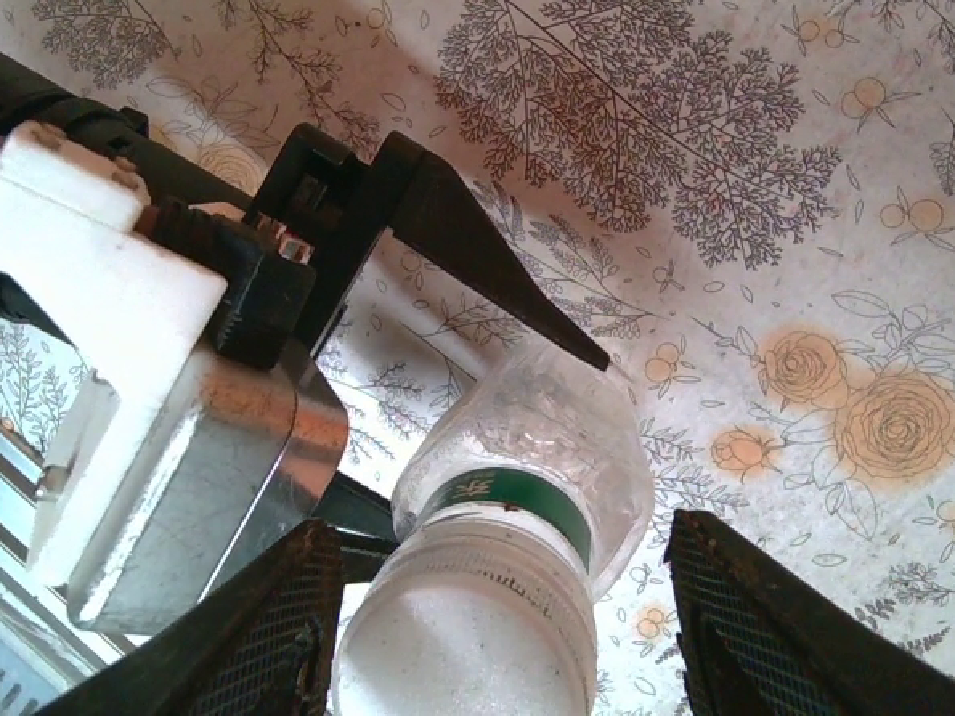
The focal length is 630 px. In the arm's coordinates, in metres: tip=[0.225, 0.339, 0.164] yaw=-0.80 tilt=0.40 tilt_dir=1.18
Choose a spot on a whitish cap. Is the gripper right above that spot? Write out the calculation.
Whitish cap: at (477, 636)
Spot straight below the gripper: (512, 531)
Error right in the image ≈ -0.003 m
Error up in the image ≈ -0.012 m
Image right, in the arm's axes = (cos(yaw), sin(yaw)) = (cos(-0.80), sin(-0.80)) = (0.697, -0.717)
Image up, in the arm's axes = (-sin(yaw), cos(yaw)) = (0.717, 0.697)
Move = error right × image right + error up × image up = -0.003 × (0.697, -0.717) + (-0.012) × (0.717, 0.697) = (-0.011, -0.006) m
Target = tip + move = (0.225, 0.339) + (-0.011, -0.006) = (0.214, 0.333) m
Length of the move = √((-0.011)² + (-0.006)²) = 0.013 m
Lined up (within 0.02 m)? 0.013 < 0.02, so yes
